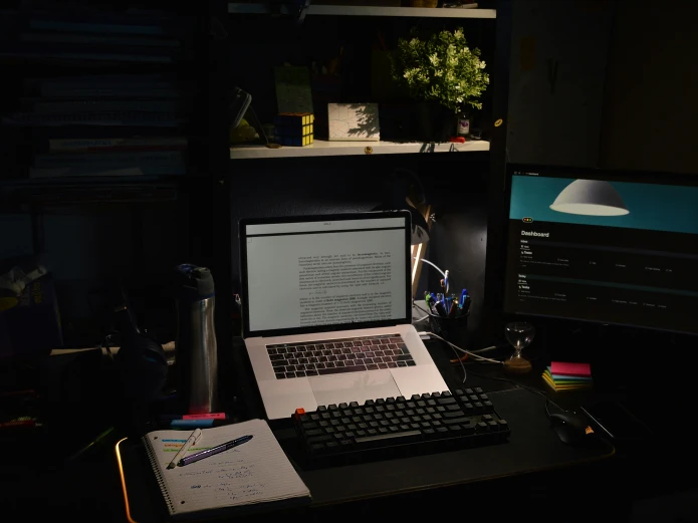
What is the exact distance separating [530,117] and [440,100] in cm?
56

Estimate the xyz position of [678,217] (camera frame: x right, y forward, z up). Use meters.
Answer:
(0.72, 1.66, 0.10)

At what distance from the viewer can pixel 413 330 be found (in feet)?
6.18

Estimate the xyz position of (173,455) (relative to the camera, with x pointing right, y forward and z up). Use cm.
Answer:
(-32, 140, -35)

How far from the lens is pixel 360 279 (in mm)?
1865

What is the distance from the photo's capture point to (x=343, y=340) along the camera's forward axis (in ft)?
6.02

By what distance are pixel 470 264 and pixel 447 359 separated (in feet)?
1.04

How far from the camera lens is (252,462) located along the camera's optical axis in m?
1.38

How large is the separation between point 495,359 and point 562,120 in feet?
2.67

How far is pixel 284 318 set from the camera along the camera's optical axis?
1827 millimetres

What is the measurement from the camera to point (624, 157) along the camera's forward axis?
2186mm

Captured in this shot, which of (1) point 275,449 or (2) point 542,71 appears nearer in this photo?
(1) point 275,449

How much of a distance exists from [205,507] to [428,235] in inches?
41.4

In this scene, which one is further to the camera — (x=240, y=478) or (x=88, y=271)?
(x=88, y=271)

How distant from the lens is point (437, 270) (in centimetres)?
217

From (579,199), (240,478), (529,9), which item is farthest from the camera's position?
(529,9)

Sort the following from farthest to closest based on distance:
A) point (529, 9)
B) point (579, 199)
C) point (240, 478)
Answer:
1. point (529, 9)
2. point (579, 199)
3. point (240, 478)

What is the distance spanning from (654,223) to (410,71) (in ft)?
2.14

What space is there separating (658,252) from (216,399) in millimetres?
1024

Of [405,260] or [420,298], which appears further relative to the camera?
[420,298]

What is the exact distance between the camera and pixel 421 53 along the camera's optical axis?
1780 millimetres

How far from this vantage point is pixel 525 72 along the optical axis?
222 cm

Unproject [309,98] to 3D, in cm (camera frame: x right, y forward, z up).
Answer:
(-10, 186, 40)
